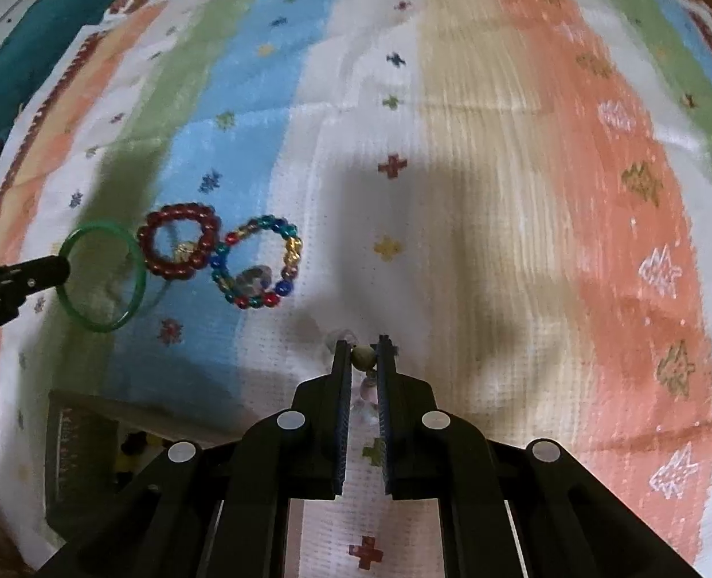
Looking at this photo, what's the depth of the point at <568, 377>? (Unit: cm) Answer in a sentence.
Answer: Seen from the camera, the point at <568, 377> lies at a depth of 16 centimeters.
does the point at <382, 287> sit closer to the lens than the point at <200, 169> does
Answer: yes
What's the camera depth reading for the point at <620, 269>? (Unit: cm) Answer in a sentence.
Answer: Seen from the camera, the point at <620, 269> lies at a depth of 17 centimeters.
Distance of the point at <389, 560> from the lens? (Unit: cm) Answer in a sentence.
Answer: The point at <389, 560> has a depth from the camera of 14 centimeters.
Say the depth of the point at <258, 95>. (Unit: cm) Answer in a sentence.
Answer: The distance from the camera to the point at <258, 95> comes out to 26 centimeters.
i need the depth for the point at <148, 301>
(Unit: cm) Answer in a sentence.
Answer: From the lens, the point at <148, 301> is about 22 centimeters away.
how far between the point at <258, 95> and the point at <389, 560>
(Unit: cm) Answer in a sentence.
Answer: The point at <258, 95> and the point at <389, 560> are 35 centimeters apart.
